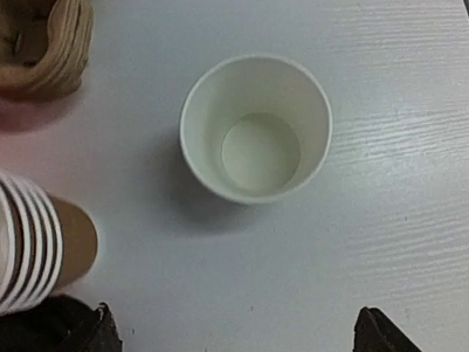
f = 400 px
The lateral shift required before the jaws line up with the top cup at pixel column 255, row 128 is 12mm to the right.
In the pointing direction, the distance still to close between the jaws and the top cup at pixel column 255, row 128 is 227mm.
